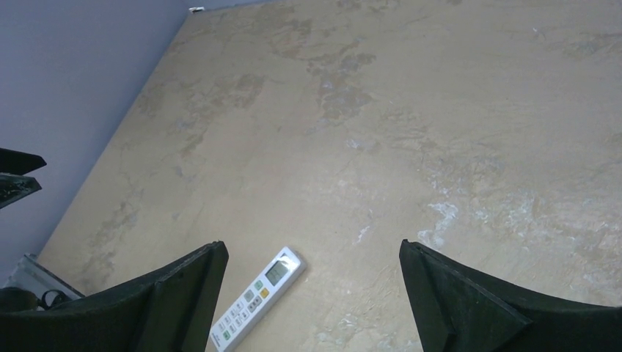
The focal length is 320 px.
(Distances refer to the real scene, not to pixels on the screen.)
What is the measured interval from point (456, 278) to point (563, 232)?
1.012 ft

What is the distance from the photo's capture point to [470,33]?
0.46 metres

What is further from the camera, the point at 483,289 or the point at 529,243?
the point at 529,243

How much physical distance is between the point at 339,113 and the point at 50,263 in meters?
0.65

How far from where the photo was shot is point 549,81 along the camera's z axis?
0.38 metres

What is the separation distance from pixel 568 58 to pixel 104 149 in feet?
2.92

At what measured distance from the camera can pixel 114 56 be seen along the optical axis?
75.3cm

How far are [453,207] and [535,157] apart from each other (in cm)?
10.5

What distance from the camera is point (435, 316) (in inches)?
3.65

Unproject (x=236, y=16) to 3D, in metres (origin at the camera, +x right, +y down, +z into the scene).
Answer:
(-0.192, -0.391, 0.754)

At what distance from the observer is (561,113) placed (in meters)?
0.36

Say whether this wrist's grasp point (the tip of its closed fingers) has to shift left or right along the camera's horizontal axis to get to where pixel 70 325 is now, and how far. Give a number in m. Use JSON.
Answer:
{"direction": "left", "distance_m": 0.037}

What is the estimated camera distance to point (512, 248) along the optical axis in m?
0.33

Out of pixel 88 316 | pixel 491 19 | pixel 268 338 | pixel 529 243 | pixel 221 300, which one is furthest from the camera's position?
pixel 491 19

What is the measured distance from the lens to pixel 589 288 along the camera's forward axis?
28.7cm

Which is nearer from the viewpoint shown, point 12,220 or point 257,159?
point 257,159

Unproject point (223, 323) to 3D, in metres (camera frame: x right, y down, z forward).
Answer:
(-0.119, 0.181, 0.401)

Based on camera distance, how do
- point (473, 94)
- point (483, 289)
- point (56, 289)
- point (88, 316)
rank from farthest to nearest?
point (56, 289) → point (473, 94) → point (483, 289) → point (88, 316)

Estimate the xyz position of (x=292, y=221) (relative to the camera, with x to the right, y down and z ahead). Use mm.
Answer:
(-35, 58, 446)

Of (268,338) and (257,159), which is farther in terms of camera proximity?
(257,159)

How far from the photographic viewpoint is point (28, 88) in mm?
632

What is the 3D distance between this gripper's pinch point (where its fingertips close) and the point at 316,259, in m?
0.27

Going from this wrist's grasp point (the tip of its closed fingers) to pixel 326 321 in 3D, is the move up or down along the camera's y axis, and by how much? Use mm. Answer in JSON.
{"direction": "down", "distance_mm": 138}

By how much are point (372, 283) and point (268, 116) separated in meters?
0.33

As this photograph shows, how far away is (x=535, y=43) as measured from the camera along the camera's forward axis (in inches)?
16.22

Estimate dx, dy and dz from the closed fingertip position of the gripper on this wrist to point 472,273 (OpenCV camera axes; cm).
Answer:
(4.7, 0.1, -5.7)

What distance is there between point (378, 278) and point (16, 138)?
74.6 cm
